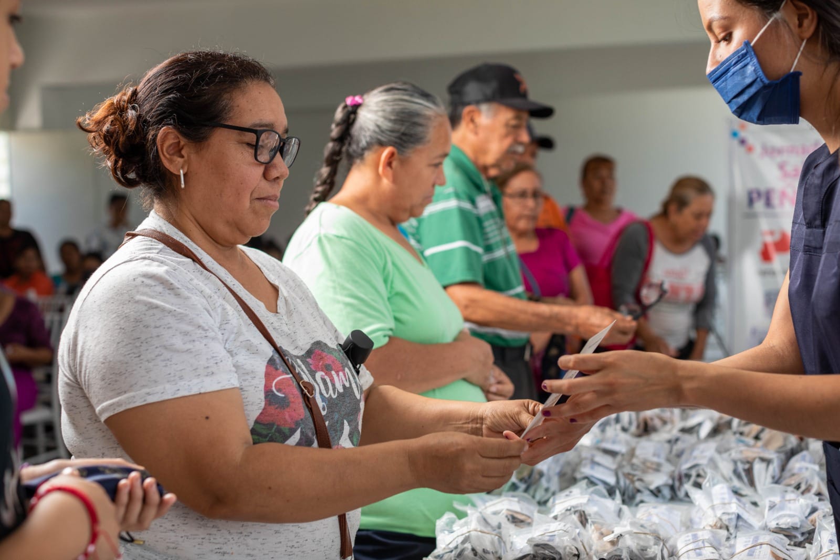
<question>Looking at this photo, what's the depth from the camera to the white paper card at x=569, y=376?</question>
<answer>Roughly 56.3 in</answer>
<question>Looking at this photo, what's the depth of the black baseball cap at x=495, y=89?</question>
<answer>Roughly 99.1 in</answer>
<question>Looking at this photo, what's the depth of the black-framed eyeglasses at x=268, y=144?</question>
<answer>Roughly 56.4 in</answer>
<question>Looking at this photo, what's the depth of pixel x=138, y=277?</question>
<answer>Roughly 51.3 in</answer>
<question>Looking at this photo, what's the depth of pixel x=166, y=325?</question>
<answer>Roughly 50.5 in</answer>
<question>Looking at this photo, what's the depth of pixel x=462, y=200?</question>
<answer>Roughly 88.9 in</answer>
